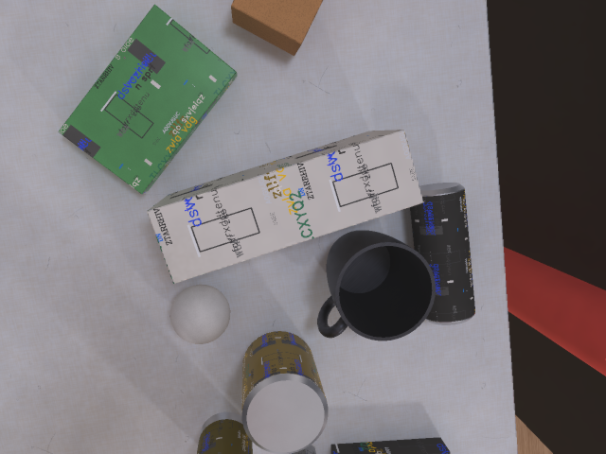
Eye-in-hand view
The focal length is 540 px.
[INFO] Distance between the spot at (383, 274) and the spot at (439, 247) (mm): 74
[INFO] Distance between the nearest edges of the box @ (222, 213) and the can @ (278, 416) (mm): 105
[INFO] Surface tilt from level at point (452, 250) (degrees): 2
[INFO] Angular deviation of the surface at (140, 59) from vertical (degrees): 90
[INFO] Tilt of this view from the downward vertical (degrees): 11
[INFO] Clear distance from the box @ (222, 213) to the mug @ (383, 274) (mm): 23
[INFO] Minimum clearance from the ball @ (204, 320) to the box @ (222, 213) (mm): 29
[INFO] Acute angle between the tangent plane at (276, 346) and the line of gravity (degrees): 0
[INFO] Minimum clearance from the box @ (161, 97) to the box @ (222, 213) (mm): 17
